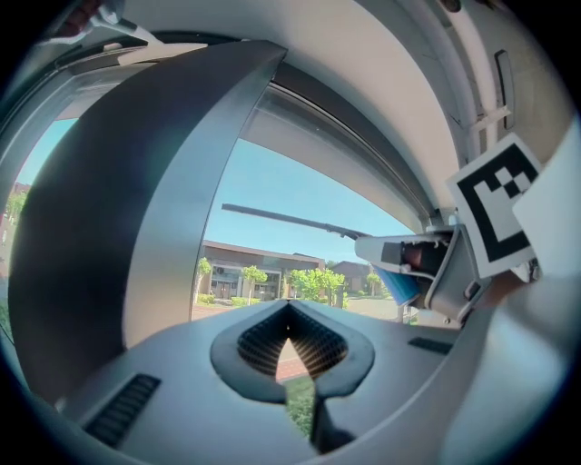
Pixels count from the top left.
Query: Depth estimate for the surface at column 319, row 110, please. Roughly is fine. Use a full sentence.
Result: Along the camera's viewing axis, the surface at column 319, row 110 is 38 cm out.
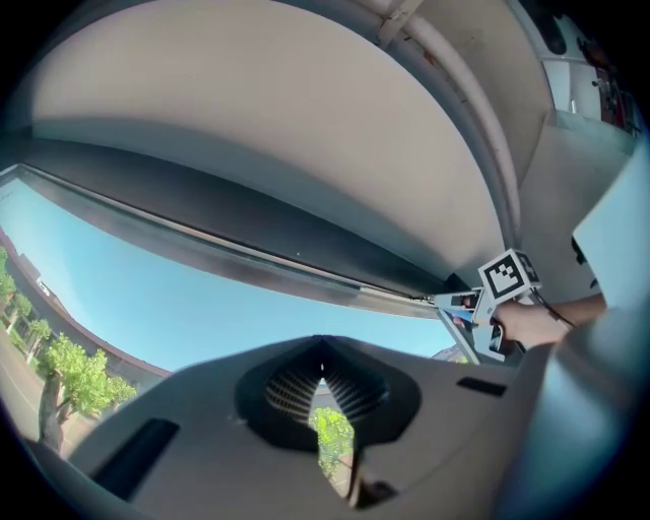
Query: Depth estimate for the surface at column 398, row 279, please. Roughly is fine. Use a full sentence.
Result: Along the camera's viewing axis, the surface at column 398, row 279 is 35 cm out.
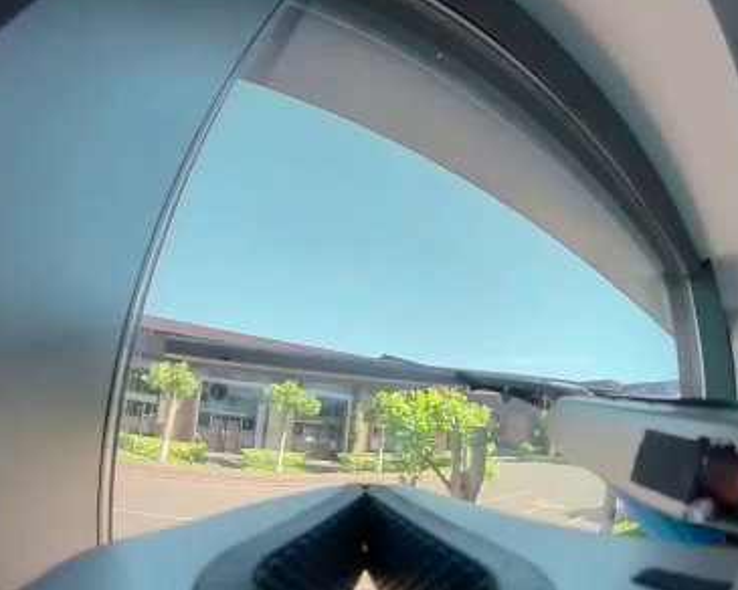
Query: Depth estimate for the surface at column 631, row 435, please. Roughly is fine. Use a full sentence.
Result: Along the camera's viewing axis, the surface at column 631, row 435 is 7 cm out.
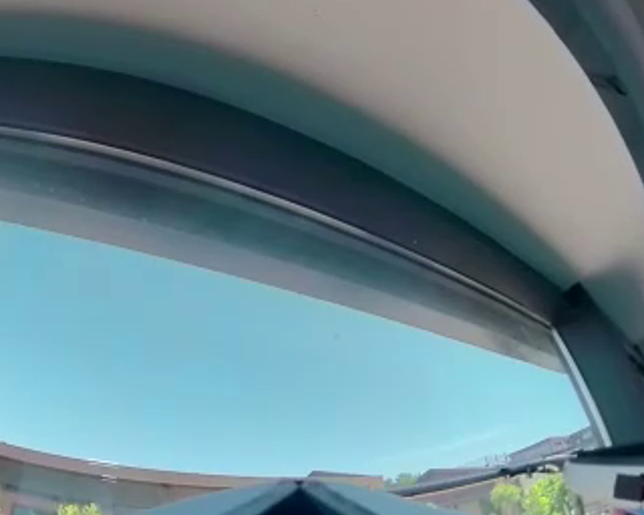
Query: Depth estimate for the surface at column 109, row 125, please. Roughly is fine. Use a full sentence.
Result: Along the camera's viewing axis, the surface at column 109, row 125 is 30 cm out.
